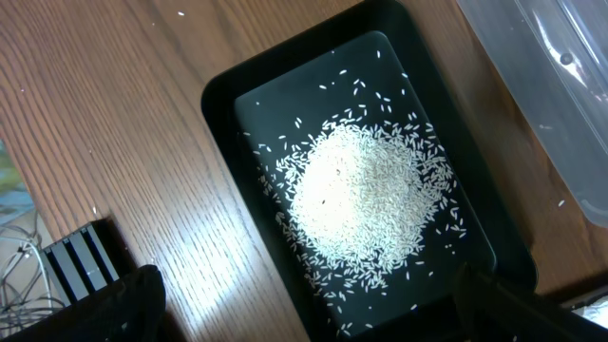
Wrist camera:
<question>So if I just push forward from here, do I pass within 2 cm of the black tray near (x=264, y=93)?
(a) No
(b) Yes</question>
<answer>a</answer>
<question>if the hand moves 12 cm straight ahead, does it still fall short of the black tray near (x=264, y=93)
(a) Yes
(b) No</question>
<answer>a</answer>
